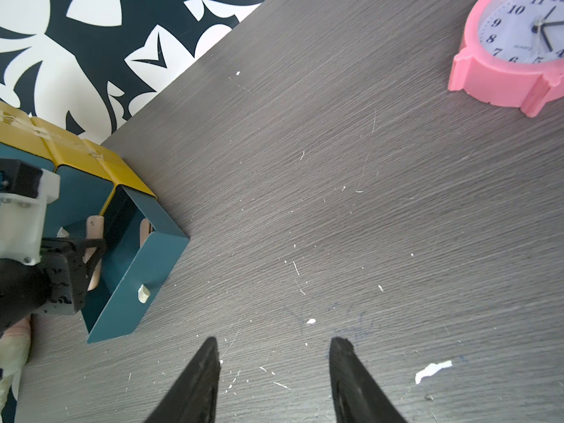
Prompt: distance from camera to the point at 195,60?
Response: Approximately 51.0 centimeters

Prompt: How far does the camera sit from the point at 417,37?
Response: Approximately 27.5 centimeters

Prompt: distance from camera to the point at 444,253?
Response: Approximately 21.8 centimeters

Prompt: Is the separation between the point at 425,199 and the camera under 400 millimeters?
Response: Yes

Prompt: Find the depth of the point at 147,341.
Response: Approximately 38.4 centimeters

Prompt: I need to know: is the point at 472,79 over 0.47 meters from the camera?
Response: No

